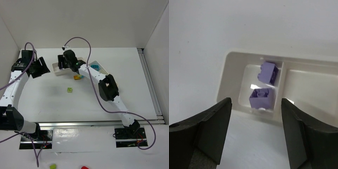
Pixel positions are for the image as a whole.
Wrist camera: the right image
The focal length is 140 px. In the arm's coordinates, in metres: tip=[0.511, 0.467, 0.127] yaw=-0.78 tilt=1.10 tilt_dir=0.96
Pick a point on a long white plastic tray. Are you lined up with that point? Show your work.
Long white plastic tray: at (311, 88)
Where the gripper would land if lowered straight down: (269, 104)
Gap right in the image ≈ 0.060 m
Gap up in the image ≈ 0.025 m
Image right, in the arm's axes = (cos(yaw), sin(yaw)) = (cos(-0.78), sin(-0.78)) = (0.711, -0.703)
Image up, in the arm's axes = (-sin(yaw), cos(yaw)) = (0.703, 0.711)
Move = gap right × image right + gap up × image up = 0.060 × (0.711, -0.703) + 0.025 × (0.703, 0.711) = (0.060, -0.024) m
Goal = tip + move = (0.511, 0.467) + (0.060, -0.024) = (0.571, 0.443) m
Length of the move = √(0.060² + (-0.024)²) = 0.065 m
Lined up (within 0.02 m)? 0.065 ≥ 0.02, so no
